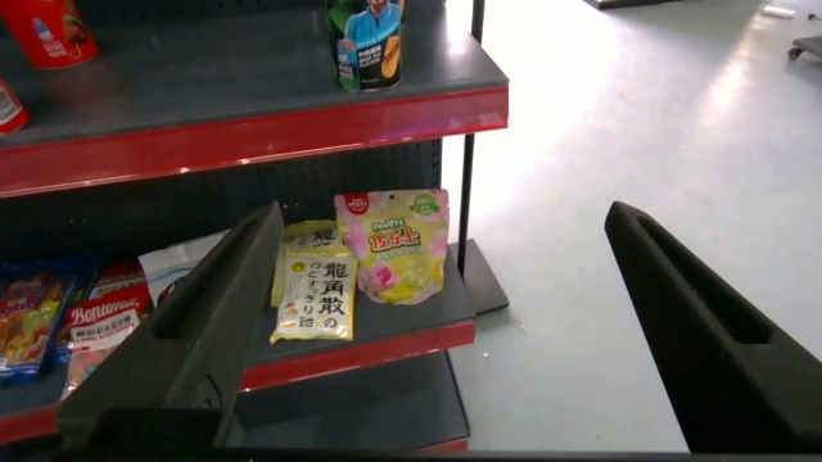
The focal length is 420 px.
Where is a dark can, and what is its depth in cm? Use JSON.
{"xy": [364, 19], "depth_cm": 35.3}
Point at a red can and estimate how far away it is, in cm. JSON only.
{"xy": [46, 26], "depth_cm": 44.1}
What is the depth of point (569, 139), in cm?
210.6
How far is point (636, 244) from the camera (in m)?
0.11
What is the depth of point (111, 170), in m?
0.37
